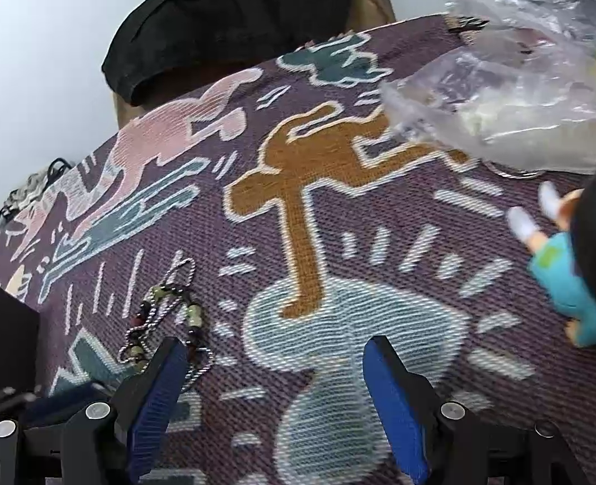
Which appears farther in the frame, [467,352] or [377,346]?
[467,352]

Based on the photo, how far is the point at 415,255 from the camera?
0.17 meters

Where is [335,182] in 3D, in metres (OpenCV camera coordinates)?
(0.025, -0.039, 0.222)

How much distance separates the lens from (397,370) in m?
0.10

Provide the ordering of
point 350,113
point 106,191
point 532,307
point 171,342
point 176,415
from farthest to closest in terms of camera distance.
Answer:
point 106,191
point 350,113
point 176,415
point 532,307
point 171,342

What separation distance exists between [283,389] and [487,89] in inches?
8.35

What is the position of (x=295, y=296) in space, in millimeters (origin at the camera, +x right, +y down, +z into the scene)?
(-1, 29, 182)

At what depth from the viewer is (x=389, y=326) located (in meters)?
0.15

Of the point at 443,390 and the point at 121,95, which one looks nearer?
the point at 443,390

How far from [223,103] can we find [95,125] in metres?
1.58

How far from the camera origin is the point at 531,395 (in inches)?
4.22

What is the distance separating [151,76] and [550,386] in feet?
1.96

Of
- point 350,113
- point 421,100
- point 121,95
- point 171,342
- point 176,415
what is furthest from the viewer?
point 121,95

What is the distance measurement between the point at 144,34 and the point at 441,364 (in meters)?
0.62

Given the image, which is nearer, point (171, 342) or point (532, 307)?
point (171, 342)

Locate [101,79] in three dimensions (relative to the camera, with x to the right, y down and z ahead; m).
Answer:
(-0.940, -0.810, 1.334)

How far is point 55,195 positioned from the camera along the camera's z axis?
0.41 meters

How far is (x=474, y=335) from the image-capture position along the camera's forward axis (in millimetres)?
134

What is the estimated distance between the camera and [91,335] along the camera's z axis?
0.22 meters

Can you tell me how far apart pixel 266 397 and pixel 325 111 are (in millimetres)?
229

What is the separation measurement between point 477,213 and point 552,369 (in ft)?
0.30

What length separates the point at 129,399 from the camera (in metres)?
0.08

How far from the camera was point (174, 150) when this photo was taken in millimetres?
345
